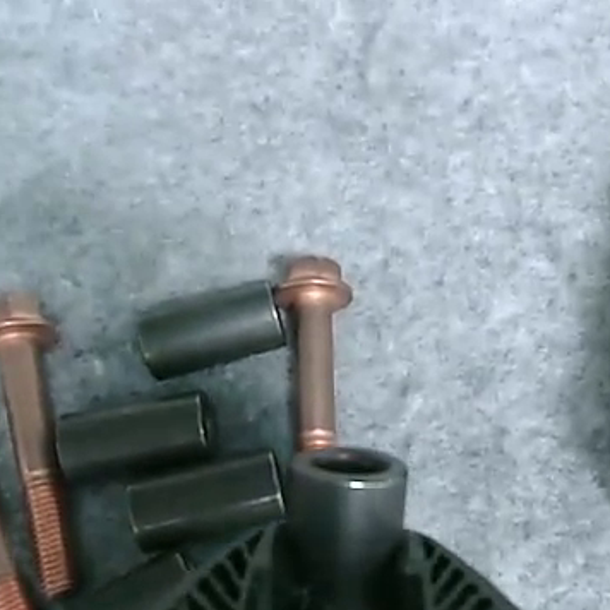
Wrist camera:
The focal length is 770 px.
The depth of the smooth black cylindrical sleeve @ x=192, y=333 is 186 millimeters.
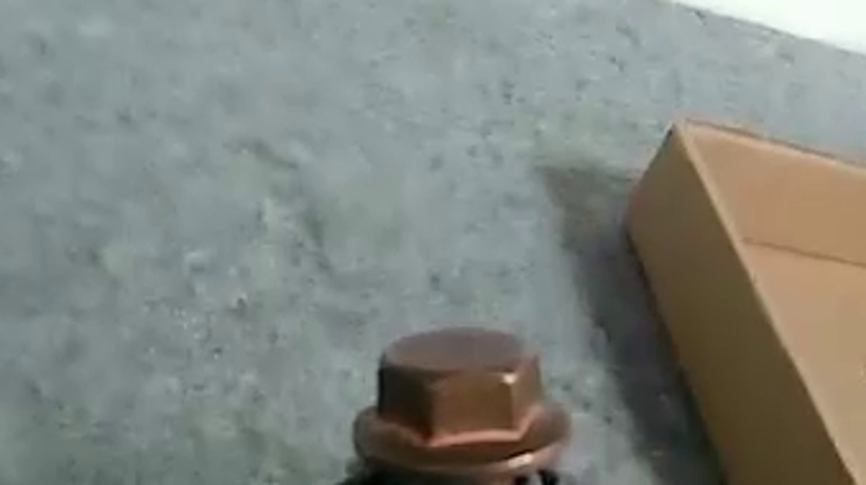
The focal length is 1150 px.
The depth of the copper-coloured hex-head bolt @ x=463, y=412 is 112 millimeters.
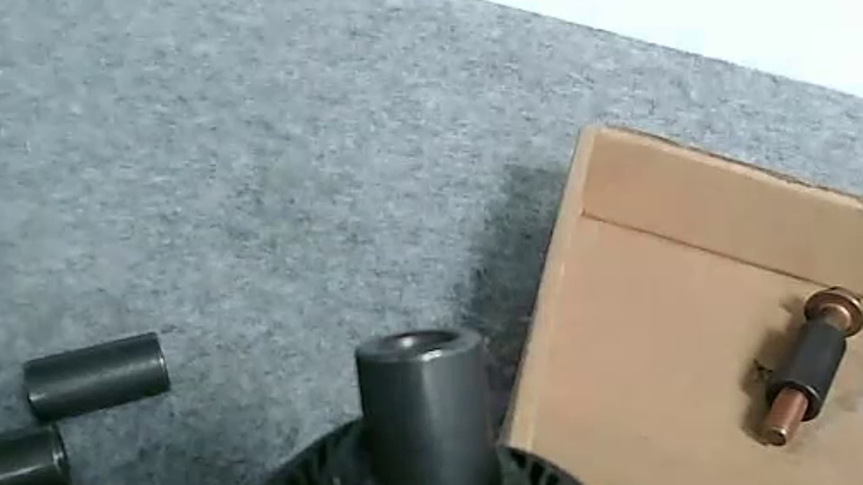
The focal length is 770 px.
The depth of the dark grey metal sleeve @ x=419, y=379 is 107 millimeters.
